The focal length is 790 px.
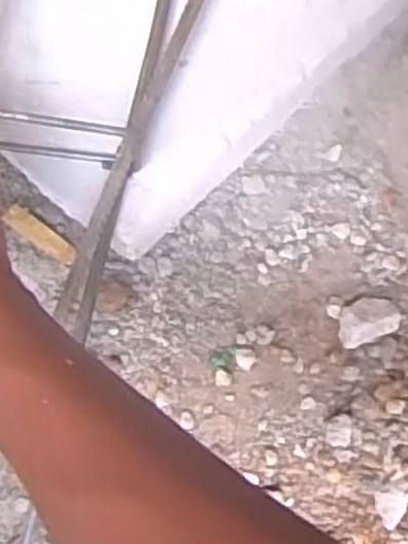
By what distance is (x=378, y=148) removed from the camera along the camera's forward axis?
55.1 centimetres

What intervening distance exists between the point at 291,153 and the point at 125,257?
0.14 metres

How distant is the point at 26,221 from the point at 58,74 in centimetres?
10.8

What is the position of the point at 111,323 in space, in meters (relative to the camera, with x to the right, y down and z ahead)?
(-0.061, 0.033, 0.535)

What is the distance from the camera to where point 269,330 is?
1.776 ft

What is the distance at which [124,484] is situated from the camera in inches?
9.48

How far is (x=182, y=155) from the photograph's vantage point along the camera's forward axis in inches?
18.89

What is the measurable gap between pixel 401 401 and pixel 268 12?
0.872ft

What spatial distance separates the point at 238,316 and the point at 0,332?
276mm

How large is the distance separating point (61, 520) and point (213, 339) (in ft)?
0.96

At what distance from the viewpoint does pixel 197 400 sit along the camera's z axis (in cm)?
53.4

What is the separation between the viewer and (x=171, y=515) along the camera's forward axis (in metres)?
0.23

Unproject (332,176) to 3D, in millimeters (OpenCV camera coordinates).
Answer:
(90, -67, 544)

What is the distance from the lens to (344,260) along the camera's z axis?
53.8cm

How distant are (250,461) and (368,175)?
0.679 feet

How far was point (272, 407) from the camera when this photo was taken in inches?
21.03

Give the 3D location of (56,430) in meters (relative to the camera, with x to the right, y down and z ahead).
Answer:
(-0.046, 0.049, 0.257)

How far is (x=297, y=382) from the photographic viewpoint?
0.54 metres
